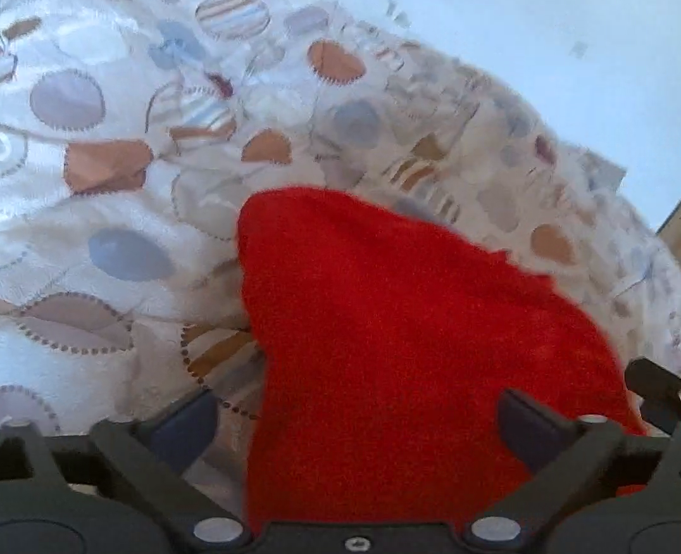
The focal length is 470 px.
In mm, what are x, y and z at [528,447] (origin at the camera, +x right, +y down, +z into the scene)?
(52, 48, 119)

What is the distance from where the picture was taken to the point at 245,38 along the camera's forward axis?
1.363ft

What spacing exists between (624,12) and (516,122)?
929 mm

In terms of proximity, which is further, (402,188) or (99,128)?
(402,188)

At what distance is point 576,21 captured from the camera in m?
1.05

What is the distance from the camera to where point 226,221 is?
28.9cm

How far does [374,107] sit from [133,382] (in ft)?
1.09

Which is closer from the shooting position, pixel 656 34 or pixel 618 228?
pixel 618 228

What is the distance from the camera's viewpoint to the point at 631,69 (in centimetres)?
107.8

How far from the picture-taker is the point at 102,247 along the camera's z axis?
0.23 m

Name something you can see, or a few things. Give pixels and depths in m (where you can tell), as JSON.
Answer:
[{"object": "red garment", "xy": [391, 337]}, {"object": "white quilt", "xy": [37, 52], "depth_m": 0.264}]

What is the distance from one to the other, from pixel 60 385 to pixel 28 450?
10.2 centimetres

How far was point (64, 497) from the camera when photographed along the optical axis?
0.200 ft

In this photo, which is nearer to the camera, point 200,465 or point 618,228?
point 200,465

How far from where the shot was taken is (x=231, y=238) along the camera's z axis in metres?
0.28

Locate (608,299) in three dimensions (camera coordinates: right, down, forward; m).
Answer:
(0.289, 0.024, 0.455)

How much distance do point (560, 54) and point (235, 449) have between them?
132.2cm

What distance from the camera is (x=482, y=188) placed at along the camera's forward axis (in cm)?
46.3
